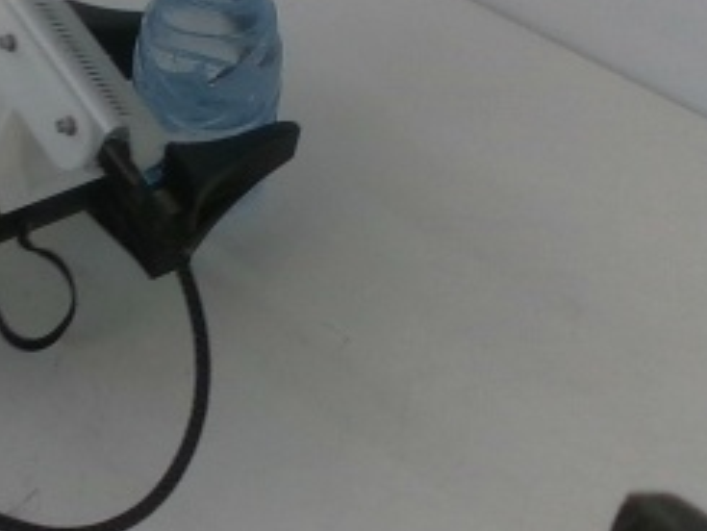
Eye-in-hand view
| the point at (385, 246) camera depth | 25.5 inches |
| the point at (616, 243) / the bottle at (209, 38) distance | 9.7 inches |
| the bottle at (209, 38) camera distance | 20.5 inches |
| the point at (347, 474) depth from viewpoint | 22.8 inches |
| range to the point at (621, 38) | 28.1 inches |
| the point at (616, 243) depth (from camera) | 26.2 inches |
